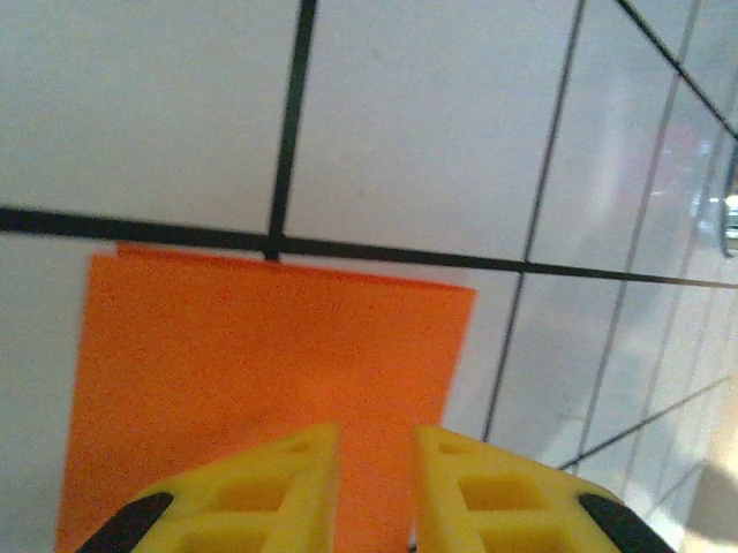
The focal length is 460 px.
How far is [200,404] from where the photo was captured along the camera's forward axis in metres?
0.089

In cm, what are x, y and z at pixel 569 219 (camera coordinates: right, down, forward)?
(7.8, -2.3, 17.5)

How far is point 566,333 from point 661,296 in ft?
0.403

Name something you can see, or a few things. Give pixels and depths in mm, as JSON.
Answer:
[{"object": "white tiled table", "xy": [438, 115], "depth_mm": 116}]

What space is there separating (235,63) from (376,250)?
0.052 metres

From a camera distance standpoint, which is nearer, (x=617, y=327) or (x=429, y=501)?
(x=429, y=501)

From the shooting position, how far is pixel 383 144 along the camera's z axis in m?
0.107

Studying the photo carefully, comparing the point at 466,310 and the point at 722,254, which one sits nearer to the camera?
the point at 466,310

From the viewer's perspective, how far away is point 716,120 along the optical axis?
0.269m

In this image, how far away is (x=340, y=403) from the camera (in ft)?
0.375

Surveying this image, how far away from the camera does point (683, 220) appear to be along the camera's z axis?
26.9 cm

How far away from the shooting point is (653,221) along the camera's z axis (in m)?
0.236

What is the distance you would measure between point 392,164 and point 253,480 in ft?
0.246

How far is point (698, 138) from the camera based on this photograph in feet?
0.836

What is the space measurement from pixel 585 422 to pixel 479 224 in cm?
15.6

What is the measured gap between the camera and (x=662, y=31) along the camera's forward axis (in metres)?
0.192

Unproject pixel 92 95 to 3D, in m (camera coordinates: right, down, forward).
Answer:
(-0.041, -0.028, 0.068)
